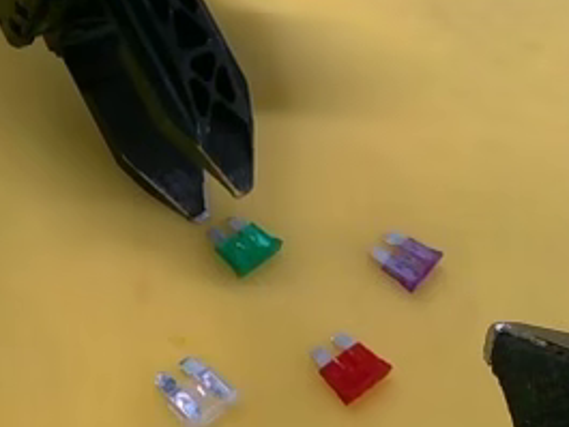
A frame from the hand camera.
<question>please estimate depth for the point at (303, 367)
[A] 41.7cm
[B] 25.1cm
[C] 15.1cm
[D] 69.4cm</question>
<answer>B</answer>
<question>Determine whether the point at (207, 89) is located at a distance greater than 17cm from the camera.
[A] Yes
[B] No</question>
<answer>A</answer>
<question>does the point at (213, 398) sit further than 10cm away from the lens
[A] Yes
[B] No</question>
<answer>A</answer>
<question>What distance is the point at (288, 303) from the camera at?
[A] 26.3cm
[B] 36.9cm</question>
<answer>A</answer>
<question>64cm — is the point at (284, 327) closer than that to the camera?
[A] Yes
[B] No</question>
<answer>A</answer>
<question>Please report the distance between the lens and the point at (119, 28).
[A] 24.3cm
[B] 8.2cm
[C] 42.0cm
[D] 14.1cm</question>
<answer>A</answer>
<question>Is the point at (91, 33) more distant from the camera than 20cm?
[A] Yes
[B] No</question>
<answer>A</answer>
